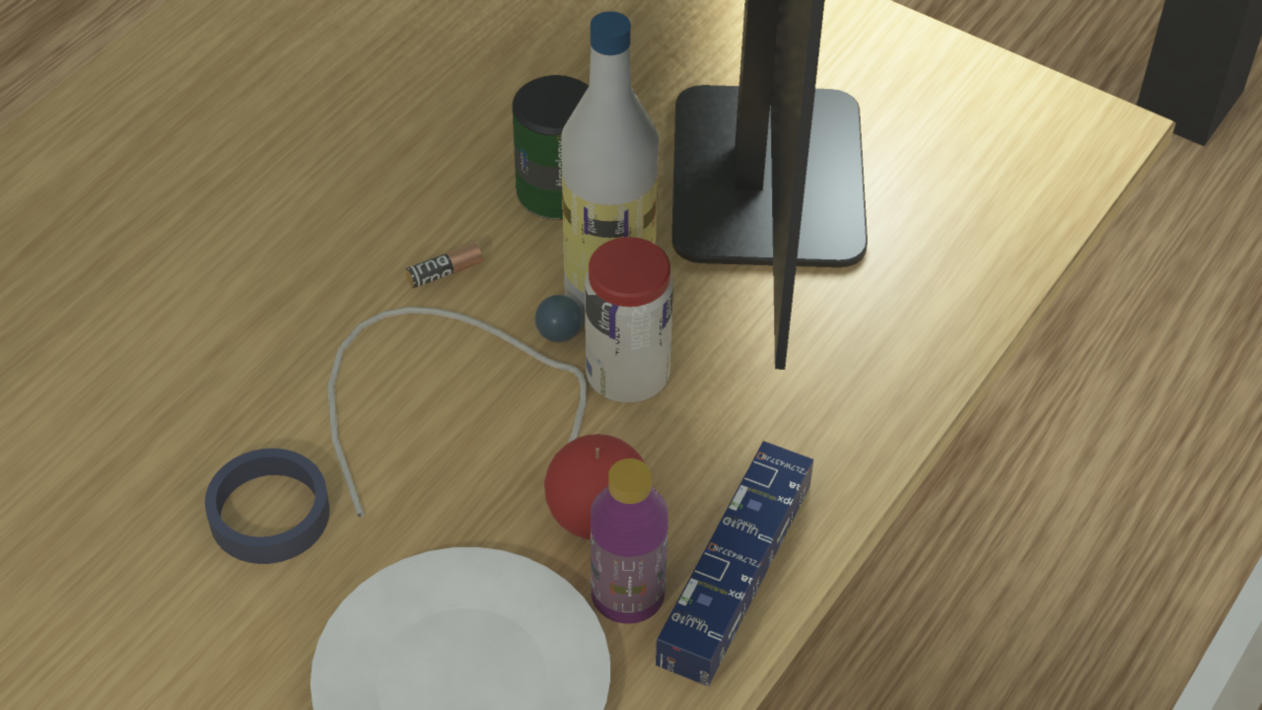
Input: Quick one: the point at (1201, 129) or the battery seen at (444, 265), which is farther out from the camera?
Output: The point at (1201, 129)
Input: What's the z-distance of the monitor seen at (739, 161) from the camera? In metres, please.
Output: 1.76 m
Input: Quick one: depth of the jar seen at (628, 319)? In metres, please.
Output: 1.56 m
